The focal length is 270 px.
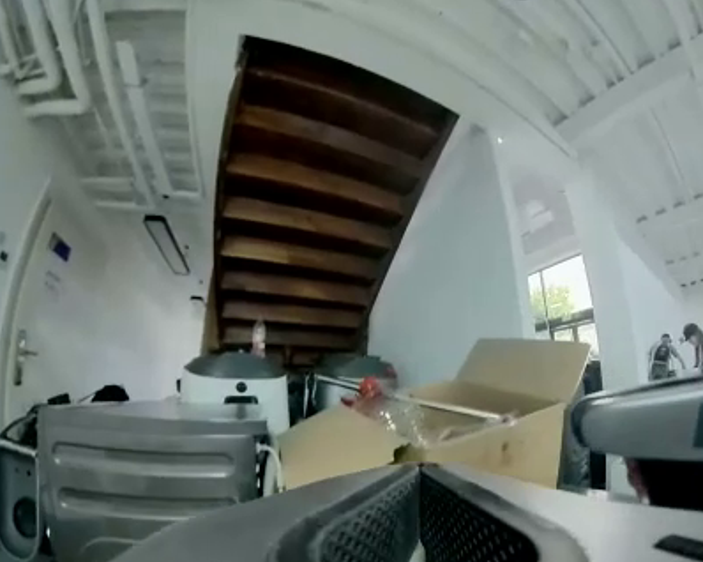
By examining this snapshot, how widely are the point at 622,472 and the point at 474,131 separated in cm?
211.5

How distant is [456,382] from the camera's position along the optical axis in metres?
1.050

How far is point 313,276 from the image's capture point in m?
2.240

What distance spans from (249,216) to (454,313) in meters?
1.395

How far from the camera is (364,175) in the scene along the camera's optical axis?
5.822 feet

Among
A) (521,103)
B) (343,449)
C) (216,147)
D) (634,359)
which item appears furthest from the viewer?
(216,147)

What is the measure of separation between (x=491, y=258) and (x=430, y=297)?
0.564m

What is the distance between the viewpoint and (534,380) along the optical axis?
28.77 inches

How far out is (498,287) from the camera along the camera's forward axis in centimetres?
112.9

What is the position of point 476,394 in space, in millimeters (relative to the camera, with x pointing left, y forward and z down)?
(-495, 926, 458)

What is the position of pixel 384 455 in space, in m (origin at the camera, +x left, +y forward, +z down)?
(-0.051, 0.451, 0.340)

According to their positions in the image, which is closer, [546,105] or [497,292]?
[497,292]

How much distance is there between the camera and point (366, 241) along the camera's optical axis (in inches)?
76.89

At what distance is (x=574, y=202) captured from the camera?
1497 millimetres

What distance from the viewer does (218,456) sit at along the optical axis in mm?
465

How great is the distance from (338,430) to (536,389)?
66.5cm

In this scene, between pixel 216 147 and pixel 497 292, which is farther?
pixel 216 147

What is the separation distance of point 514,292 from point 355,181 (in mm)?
1250

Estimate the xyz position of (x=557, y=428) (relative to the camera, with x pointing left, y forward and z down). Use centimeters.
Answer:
(-57.2, 52.9, 40.9)

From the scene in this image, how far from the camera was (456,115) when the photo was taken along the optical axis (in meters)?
1.464

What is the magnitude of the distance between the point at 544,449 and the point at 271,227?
188.3cm

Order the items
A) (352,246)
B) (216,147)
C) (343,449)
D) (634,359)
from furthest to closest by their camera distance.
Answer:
(352,246) > (216,147) > (634,359) > (343,449)
